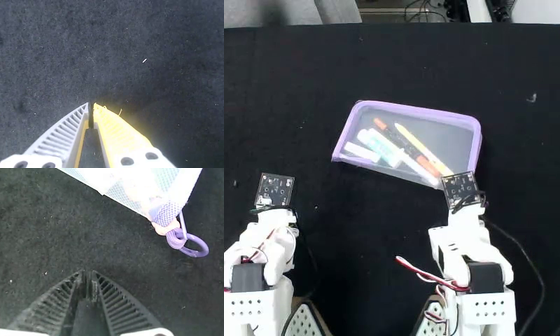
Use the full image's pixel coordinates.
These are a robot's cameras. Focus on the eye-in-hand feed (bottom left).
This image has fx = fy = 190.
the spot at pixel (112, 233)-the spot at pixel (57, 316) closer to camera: the spot at pixel (57, 316)
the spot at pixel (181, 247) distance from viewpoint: 14 cm
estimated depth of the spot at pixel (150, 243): 14 cm
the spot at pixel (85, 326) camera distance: 13 cm
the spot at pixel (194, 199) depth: 15 cm
